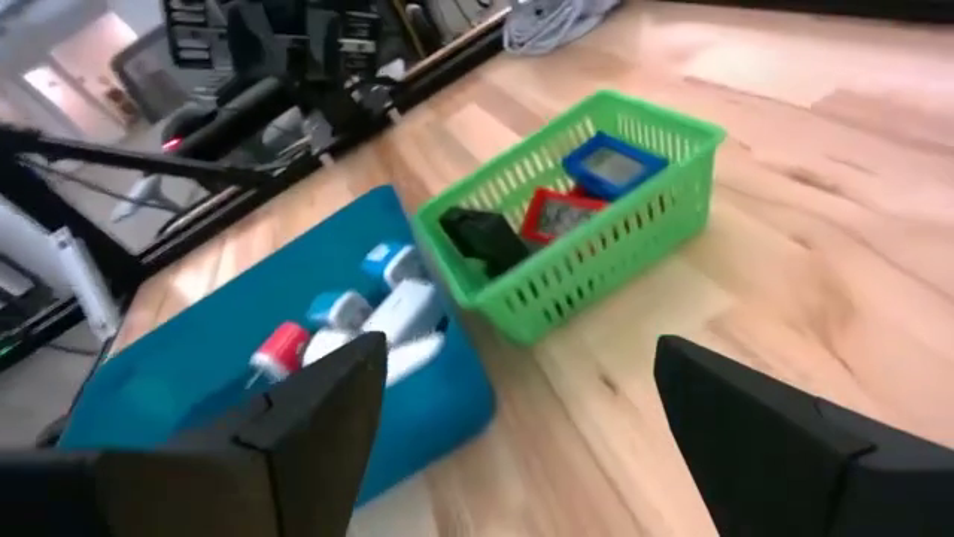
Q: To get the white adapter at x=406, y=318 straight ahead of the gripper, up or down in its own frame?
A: It's down.
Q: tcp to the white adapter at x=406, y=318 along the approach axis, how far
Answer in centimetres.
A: About 17.0 centimetres, forward only.
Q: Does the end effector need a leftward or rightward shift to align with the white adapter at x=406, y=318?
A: It's left for the white adapter at x=406, y=318.
